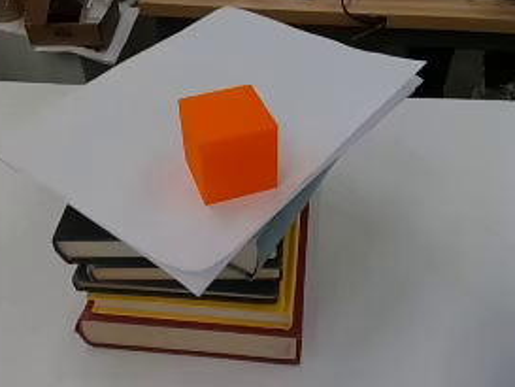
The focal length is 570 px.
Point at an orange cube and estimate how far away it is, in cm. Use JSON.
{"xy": [227, 142], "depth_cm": 33.3}
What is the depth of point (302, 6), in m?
1.22
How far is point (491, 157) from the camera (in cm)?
64.2
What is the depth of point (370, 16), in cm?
117.9
